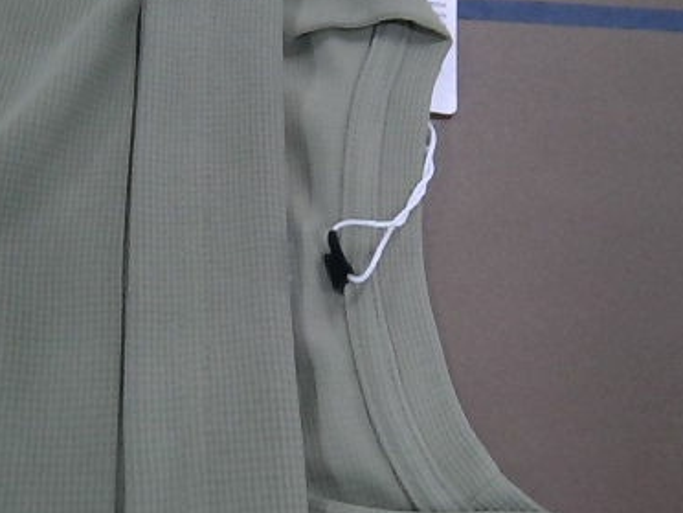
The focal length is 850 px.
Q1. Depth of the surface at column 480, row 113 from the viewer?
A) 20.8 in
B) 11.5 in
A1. B) 11.5 in

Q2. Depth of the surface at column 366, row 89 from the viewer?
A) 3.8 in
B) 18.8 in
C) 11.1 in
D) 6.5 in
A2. C) 11.1 in

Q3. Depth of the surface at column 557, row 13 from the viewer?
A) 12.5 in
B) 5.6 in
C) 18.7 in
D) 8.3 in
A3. A) 12.5 in

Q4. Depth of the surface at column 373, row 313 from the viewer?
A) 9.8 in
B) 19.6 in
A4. A) 9.8 in

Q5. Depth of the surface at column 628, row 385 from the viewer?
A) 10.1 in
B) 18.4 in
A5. A) 10.1 in

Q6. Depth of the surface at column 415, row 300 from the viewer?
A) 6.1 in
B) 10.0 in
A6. B) 10.0 in

